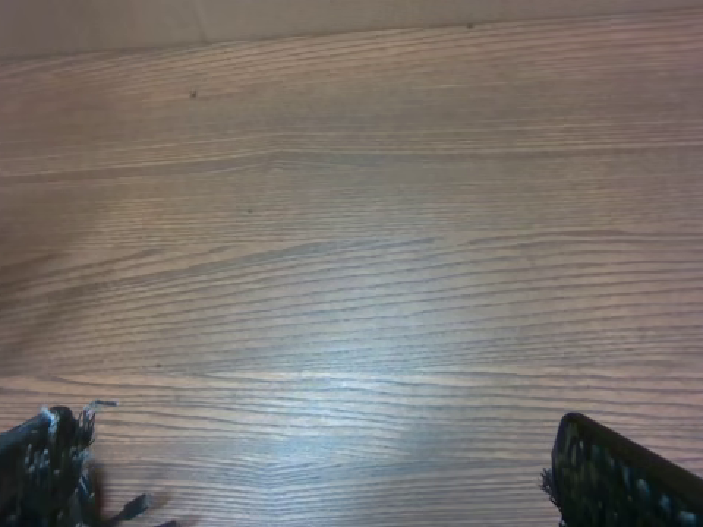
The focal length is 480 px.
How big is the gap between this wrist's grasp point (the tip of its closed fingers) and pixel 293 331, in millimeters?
328

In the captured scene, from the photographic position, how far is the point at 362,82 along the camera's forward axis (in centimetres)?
50.7

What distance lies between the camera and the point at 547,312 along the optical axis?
1.368 ft

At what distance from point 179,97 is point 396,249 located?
294mm

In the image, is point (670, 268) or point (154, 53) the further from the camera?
point (154, 53)

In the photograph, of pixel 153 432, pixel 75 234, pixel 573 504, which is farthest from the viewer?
pixel 75 234

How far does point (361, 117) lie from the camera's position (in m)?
0.493

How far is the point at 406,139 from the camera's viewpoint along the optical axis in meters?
0.482

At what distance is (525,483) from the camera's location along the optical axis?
37.2cm

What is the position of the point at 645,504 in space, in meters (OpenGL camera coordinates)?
(0.044, -0.036, -0.073)

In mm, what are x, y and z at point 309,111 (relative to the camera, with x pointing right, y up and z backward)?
(-44, 160, -497)

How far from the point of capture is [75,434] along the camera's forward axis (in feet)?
0.291

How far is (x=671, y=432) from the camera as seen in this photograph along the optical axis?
0.382 m

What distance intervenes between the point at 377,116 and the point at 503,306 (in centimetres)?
22.9

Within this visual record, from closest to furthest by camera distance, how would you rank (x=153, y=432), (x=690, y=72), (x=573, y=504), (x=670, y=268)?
(x=573, y=504) < (x=153, y=432) < (x=670, y=268) < (x=690, y=72)

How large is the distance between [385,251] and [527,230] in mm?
131

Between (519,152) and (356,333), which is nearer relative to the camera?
(356,333)

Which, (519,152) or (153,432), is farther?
(519,152)

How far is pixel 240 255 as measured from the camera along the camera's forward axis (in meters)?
0.445

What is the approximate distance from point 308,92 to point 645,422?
43.2 cm

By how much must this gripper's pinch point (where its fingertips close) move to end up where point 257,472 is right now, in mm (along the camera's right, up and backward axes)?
(-71, -134, -286)

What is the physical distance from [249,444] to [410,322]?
0.555 ft

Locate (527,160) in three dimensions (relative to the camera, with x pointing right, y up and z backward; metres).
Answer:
(0.170, 0.100, -0.469)

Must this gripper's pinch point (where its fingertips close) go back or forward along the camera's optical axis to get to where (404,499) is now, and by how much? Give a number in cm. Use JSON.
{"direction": "forward", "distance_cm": 27.6}

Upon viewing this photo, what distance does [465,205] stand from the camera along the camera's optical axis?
0.454 metres

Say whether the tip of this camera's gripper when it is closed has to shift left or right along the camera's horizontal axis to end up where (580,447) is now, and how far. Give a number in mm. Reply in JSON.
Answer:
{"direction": "right", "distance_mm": 47}

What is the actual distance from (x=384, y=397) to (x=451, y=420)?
5.7 centimetres
